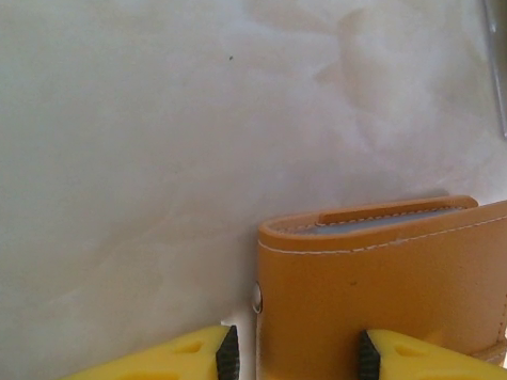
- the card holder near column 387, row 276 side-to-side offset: 1.9 centimetres right
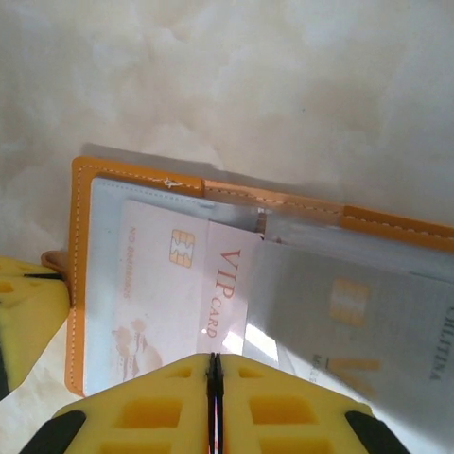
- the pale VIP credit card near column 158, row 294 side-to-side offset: 2.0 centimetres left
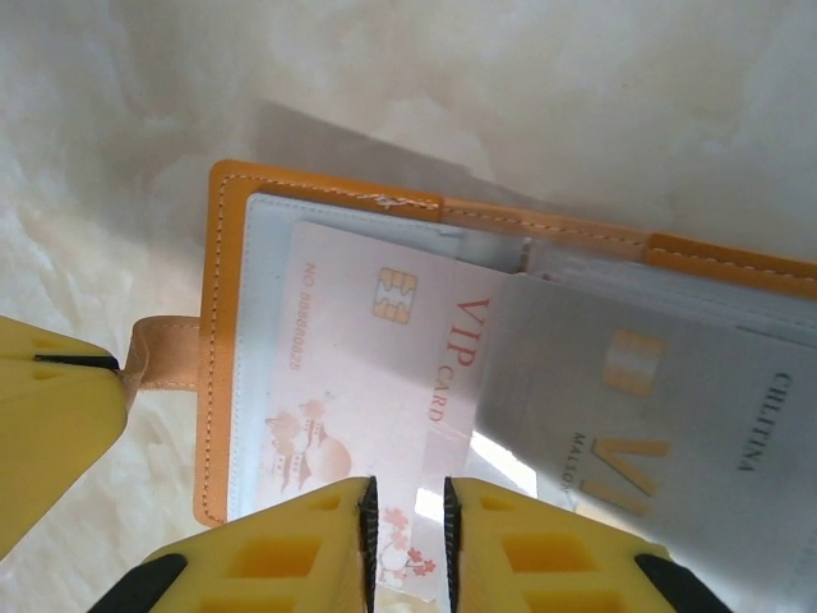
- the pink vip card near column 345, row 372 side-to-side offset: 1.5 centimetres left
